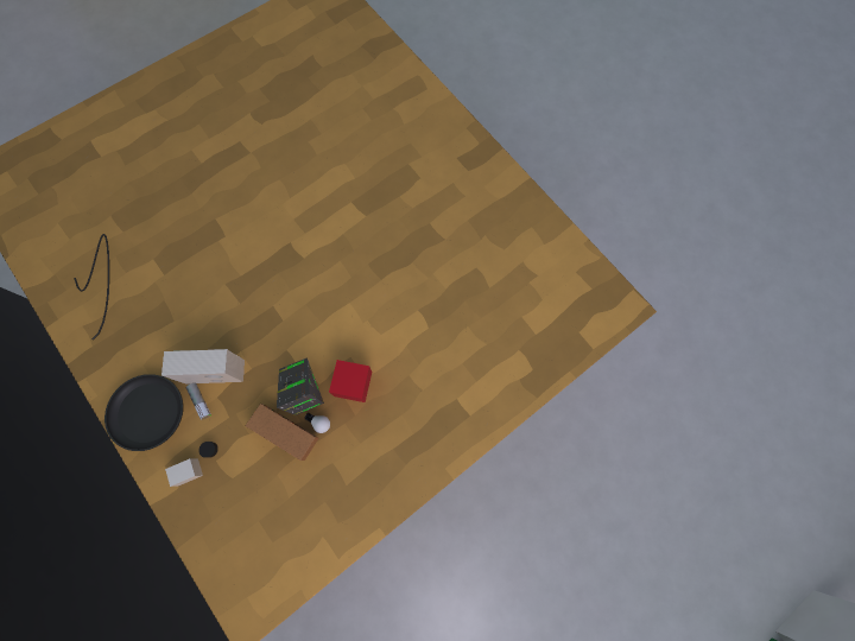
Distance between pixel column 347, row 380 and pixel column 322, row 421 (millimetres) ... 85mm
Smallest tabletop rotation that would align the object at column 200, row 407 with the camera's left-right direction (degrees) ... 59 deg
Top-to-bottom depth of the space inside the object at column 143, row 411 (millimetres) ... 14mm
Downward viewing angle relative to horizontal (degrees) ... 74 deg
